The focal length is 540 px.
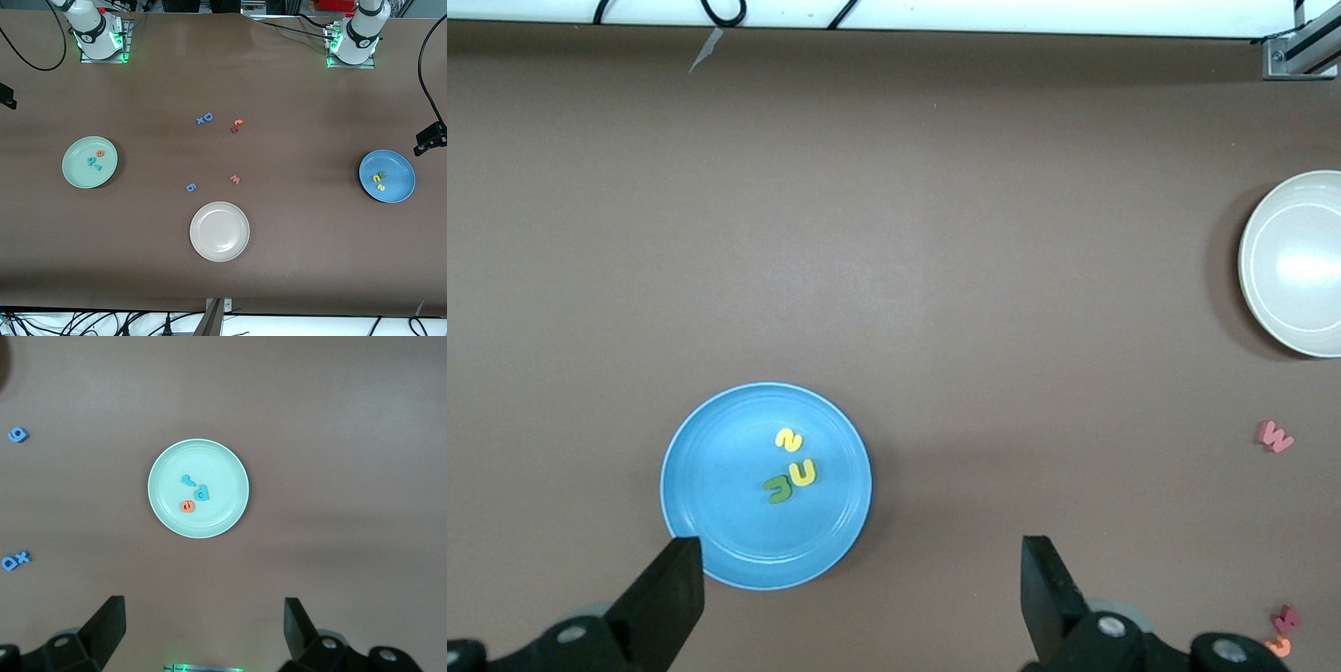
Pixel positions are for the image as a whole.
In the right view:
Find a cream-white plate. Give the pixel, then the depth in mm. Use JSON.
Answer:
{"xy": [1299, 268], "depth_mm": 579}

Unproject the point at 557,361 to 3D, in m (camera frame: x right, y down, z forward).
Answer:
(-0.332, 0.019, 0.525)

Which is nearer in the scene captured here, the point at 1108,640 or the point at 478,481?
the point at 1108,640

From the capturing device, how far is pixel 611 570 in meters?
0.53

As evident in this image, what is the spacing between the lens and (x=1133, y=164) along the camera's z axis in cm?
57.4

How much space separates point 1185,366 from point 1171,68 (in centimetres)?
32.2

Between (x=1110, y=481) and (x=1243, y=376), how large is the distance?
0.18 m

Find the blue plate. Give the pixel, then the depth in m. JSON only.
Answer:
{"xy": [714, 494], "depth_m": 0.528}

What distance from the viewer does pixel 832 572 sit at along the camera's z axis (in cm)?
54.2

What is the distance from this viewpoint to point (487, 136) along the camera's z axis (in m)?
0.52

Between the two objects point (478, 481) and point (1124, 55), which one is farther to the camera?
point (1124, 55)

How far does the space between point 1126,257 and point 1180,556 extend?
1.055ft

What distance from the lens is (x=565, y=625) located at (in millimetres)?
103

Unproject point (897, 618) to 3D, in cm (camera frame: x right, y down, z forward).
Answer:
(-0.1, 28.1, 54.7)

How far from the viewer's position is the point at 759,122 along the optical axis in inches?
21.44

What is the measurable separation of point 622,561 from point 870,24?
1.951ft

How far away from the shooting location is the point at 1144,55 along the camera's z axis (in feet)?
1.90

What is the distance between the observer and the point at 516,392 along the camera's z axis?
521mm
